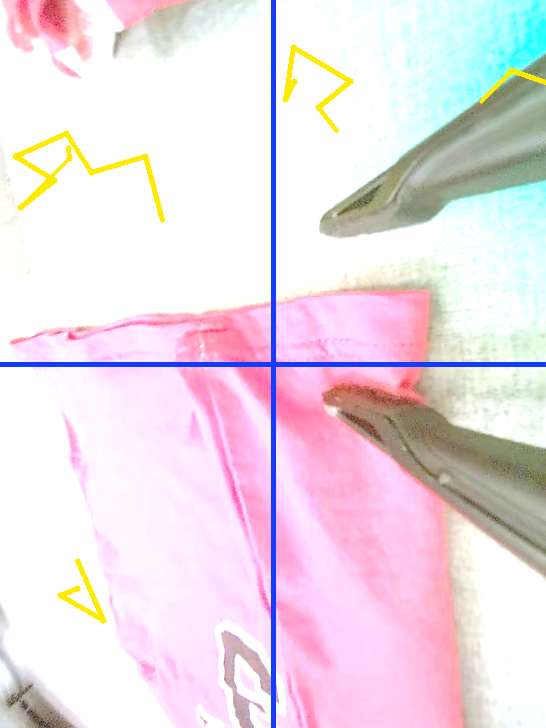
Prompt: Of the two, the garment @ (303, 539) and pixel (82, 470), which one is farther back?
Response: Pixel (82, 470) is the farther one.

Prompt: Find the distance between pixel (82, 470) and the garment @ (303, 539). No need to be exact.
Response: Somewhere around 0.19m.

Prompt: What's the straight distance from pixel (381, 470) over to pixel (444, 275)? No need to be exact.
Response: Close to 0.06m.

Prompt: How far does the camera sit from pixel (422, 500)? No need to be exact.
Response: I'd say 0.10m.

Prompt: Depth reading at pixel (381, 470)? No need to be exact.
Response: It's 0.11m away.

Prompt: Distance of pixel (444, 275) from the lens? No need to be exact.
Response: Roughly 0.09m from the viewpoint.

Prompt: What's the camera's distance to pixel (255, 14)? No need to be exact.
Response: That's 0.09m.

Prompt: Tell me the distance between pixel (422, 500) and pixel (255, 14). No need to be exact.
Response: Around 0.14m.

